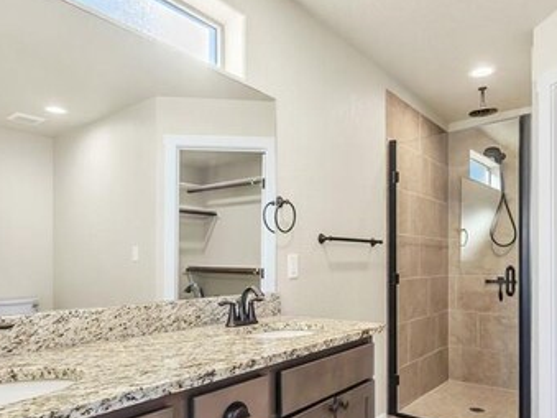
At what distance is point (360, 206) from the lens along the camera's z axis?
9.97ft

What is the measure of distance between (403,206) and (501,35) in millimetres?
1248

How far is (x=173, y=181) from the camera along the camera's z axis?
187 centimetres

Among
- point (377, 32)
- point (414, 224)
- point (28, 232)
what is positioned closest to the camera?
point (28, 232)

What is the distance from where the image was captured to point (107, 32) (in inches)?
67.1

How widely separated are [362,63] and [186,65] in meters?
1.58

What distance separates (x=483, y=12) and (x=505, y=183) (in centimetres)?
167

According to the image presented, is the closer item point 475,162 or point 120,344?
point 120,344

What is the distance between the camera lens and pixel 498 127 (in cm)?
373

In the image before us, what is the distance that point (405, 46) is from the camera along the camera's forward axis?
10.1 ft

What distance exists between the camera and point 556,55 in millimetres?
2546

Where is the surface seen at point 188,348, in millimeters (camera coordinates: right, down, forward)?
(-277, 430, 1374)

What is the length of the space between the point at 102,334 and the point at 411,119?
10.1 ft

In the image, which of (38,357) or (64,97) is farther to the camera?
(64,97)

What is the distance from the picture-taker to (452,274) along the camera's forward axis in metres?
4.11

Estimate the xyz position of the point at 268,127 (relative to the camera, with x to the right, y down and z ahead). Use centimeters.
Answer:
(-4, -39, 231)

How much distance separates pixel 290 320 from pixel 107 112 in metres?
1.15

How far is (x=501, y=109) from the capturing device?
13.7ft

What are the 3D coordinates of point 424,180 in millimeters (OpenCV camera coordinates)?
(1209, -222, 3782)

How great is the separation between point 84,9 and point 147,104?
0.36 meters

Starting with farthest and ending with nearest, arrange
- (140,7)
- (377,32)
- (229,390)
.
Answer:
1. (377,32)
2. (140,7)
3. (229,390)

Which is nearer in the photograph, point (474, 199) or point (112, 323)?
point (112, 323)

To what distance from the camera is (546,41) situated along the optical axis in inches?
104
